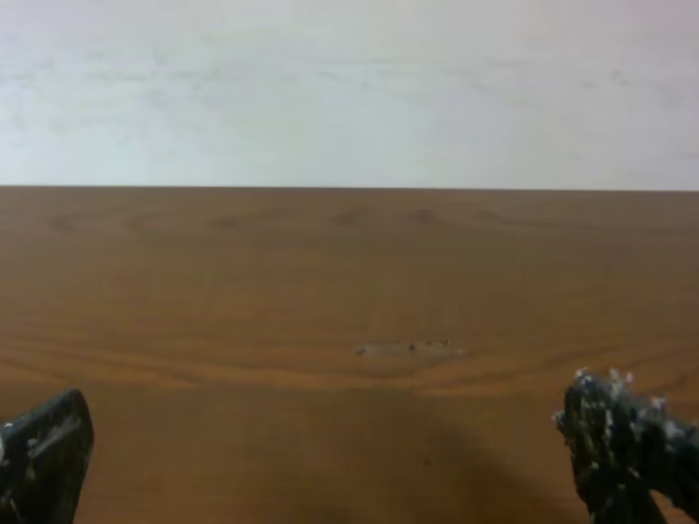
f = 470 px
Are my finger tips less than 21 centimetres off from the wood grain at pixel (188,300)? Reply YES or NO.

NO

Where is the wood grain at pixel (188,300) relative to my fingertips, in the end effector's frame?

left: 11.1 centimetres, down: 13.0 centimetres, forward: 28.4 centimetres

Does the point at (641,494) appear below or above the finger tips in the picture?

below

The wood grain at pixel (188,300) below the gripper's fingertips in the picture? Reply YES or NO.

NO

